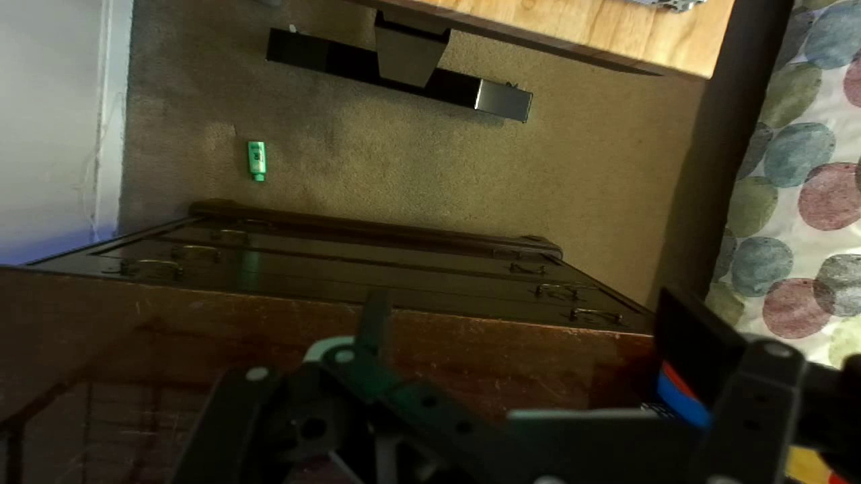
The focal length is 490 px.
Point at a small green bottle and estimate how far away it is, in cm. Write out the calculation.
Pixel: (256, 160)
Edges: (256, 141), (258, 182)
Size in pixels = sqrt((258 - 256)^2 + (182 - 141)^2) = 41 px
Physical size ≈ 10.1 cm
Depth = focal length * physical size / size in pixels = 490 * 10.1 / 41 = 120.7 cm
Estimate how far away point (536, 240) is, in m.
1.254
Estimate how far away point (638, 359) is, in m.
0.575
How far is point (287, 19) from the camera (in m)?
1.175
